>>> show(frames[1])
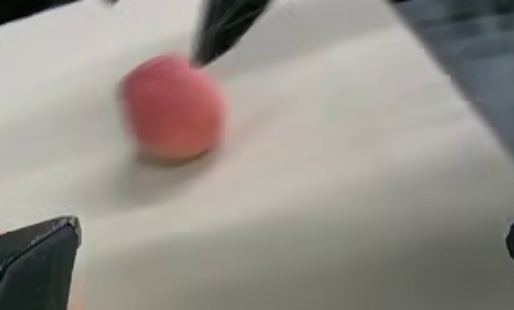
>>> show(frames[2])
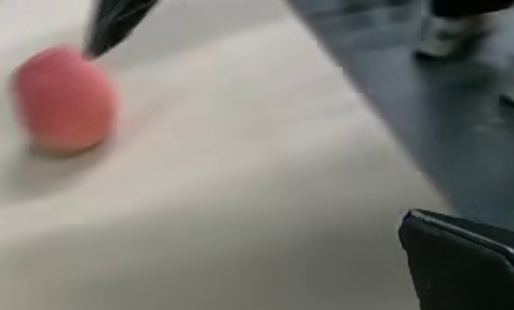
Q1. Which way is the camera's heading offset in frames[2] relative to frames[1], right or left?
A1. right

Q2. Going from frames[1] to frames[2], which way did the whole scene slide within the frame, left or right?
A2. left

